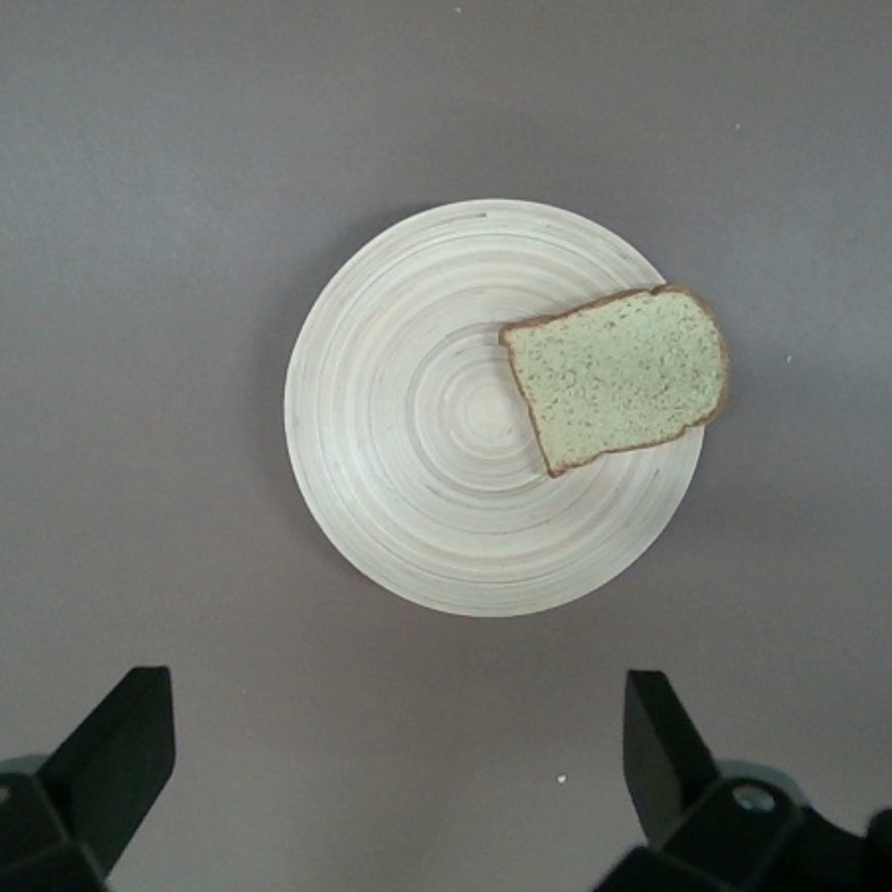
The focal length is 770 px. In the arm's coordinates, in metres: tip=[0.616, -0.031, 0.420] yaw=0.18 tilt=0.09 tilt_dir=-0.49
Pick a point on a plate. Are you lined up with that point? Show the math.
Plate: pixel (404, 455)
Going straight down, the gripper lands at: (395, 432)
Gap right in the picture ≈ 0.006 m
Gap up in the picture ≈ -0.017 m
Picture right, in the arm's axes = (cos(yaw), sin(yaw)) = (cos(0.18), sin(0.18)) = (0.984, 0.179)
Picture up, in the arm's axes = (-sin(yaw), cos(yaw)) = (-0.179, 0.984)
Move = gap right × picture right + gap up × picture up = 0.006 × (0.984, 0.179) + (-0.017) × (-0.179, 0.984) = (0.009, -0.016) m
New position = tip + move = (0.616, -0.031) + (0.009, -0.016) = (0.625, -0.047) m
Length of the move = √(0.009² + (-0.016)²) = 0.018 m
Lined up (within 0.02 m)? 0.018 < 0.02, so yes
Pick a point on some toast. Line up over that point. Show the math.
Toast: pixel (622, 374)
Going straight down, the gripper lands at: (395, 432)
Gap right in the picture ≈ 0.159 m
Gap up in the picture ≈ 0.042 m
Picture right, in the arm's axes = (cos(yaw), sin(yaw)) = (cos(0.18), sin(0.18)) = (0.984, 0.179)
Picture up, in the arm's axes = (-sin(yaw), cos(yaw)) = (-0.179, 0.984)
Move = gap right × picture right + gap up × picture up = 0.159 × (0.984, 0.179) + 0.042 × (-0.179, 0.984) = (0.149, 0.070) m
New position = tip + move = (0.616, -0.031) + (0.149, 0.070) = (0.765, 0.039) m
Length of the move = √(0.149² + 0.070²) = 0.165 m
Lined up already (within 0.02 m)? 0.165 ≥ 0.02, so no
